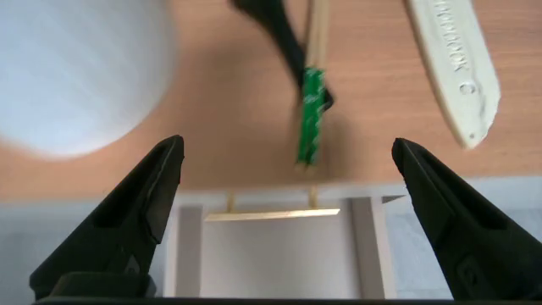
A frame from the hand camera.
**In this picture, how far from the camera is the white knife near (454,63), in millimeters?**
243 mm.

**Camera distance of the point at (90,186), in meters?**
0.226 m.

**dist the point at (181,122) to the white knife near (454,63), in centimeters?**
24.5 cm.

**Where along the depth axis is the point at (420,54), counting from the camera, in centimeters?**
25.4 cm.

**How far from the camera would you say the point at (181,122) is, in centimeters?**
23.8 cm.

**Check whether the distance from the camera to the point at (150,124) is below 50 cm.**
Yep.

